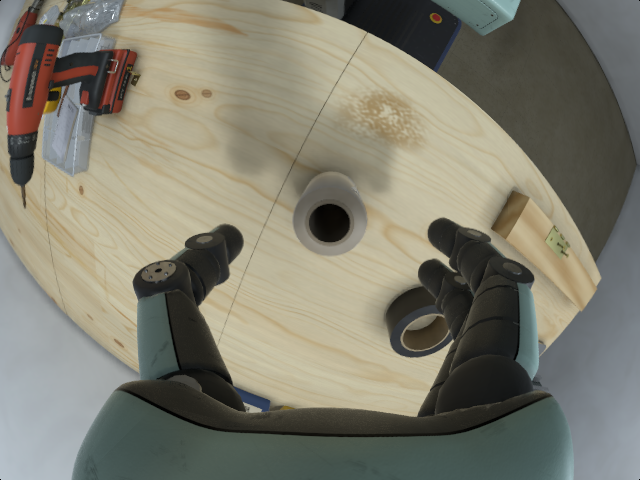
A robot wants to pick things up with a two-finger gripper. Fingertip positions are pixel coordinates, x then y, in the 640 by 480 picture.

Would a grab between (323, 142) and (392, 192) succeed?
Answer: No

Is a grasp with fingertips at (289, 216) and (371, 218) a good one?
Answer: Yes

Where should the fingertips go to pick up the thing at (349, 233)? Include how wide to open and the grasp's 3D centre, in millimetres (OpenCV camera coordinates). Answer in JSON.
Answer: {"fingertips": [[287, 209], [374, 215]], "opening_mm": 87, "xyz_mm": [11, -27, 234]}

